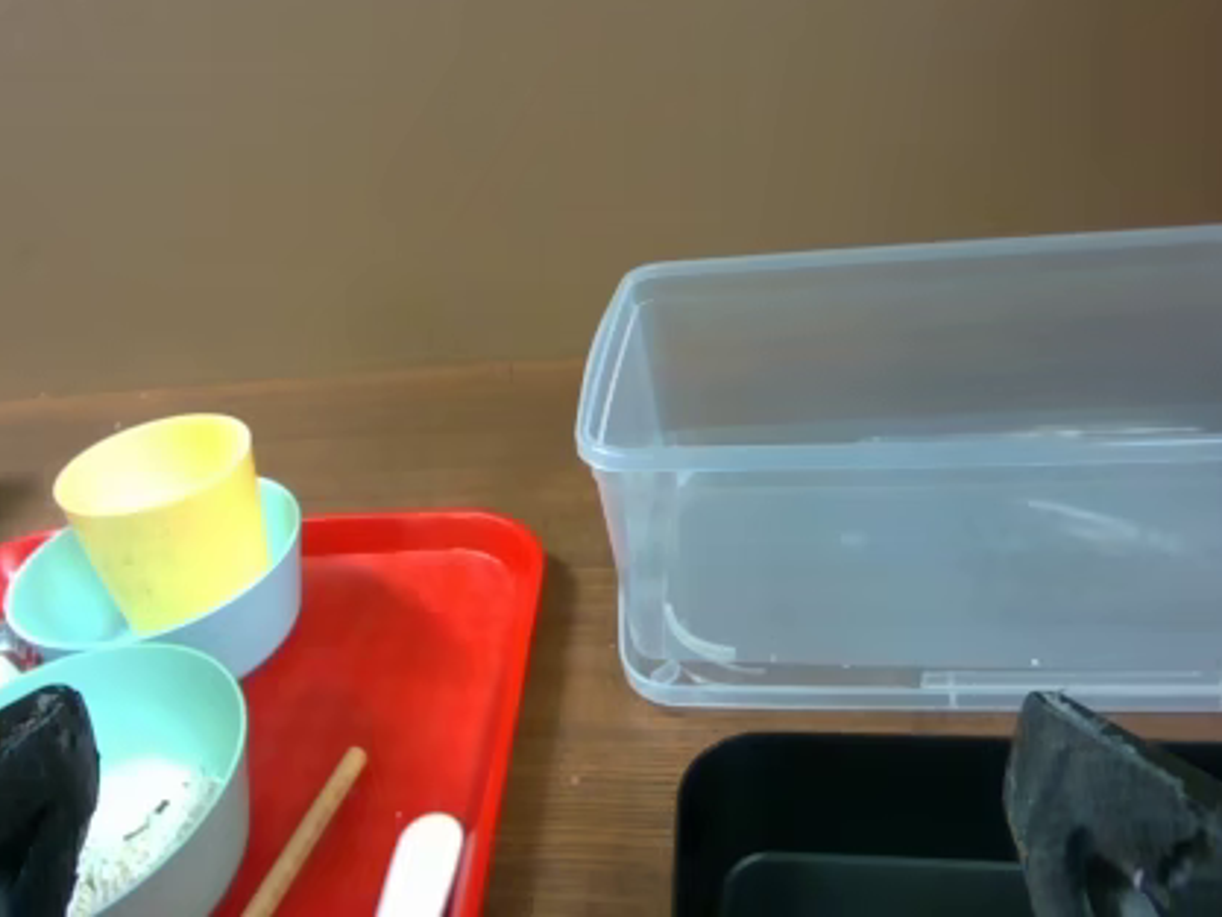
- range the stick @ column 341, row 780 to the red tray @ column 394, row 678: 5.7 centimeters
